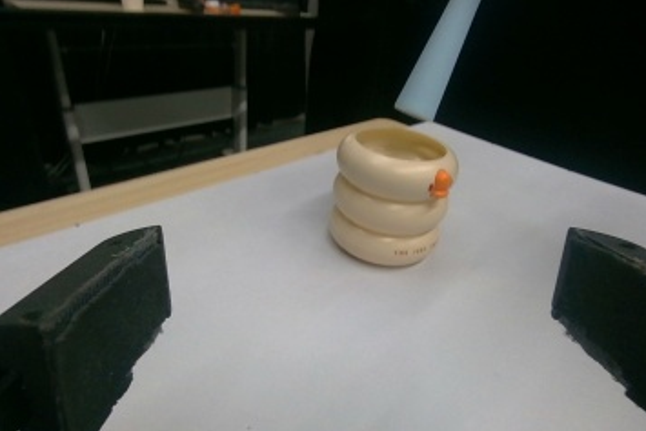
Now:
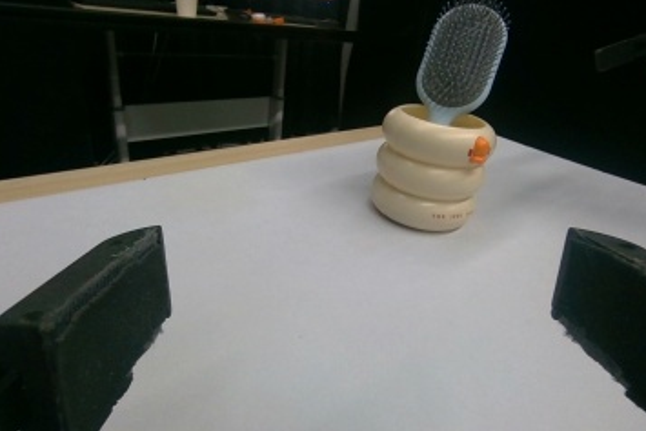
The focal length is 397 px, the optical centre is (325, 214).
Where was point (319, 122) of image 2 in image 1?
[285, 110]
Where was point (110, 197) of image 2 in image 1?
[38, 253]
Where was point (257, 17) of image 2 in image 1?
[211, 5]
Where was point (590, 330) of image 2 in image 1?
on the gripper
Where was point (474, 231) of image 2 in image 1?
[439, 259]
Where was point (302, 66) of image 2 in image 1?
[265, 52]
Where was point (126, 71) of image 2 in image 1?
[74, 67]
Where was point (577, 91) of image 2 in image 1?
[540, 86]
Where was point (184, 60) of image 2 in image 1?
[137, 53]
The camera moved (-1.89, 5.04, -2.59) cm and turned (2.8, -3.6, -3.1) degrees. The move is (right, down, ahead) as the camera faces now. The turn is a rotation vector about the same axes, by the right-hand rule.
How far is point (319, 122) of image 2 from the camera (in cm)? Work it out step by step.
Same point in image 1: (285, 110)
Lens distortion: small
Corrected for the turn = (285, 110) rotated by (-2.8, 3.6, 3.1) degrees = (315, 130)
Disparity in y = 130 - 122 = 8 px, too small to triangulate
Estimated depth: about 243.5 cm
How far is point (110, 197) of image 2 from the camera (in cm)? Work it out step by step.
Same point in image 1: (38, 253)
Lens distortion: small
Corrected for the turn = (38, 253) rotated by (-2.8, 3.6, 3.1) degrees = (71, 256)
Disparity in y = 256 - 197 = 59 px
Pixels from centre = 256 - 214 = 42 px
Depth = (focal length * move down - pixels from centre * move ahead) / disparity = (397 * 5.04 - 42 * (-2.59)) / 59 = (2000.88 - (-108.78)) / 59 = 2109.66 / 59 = 35.8 cm
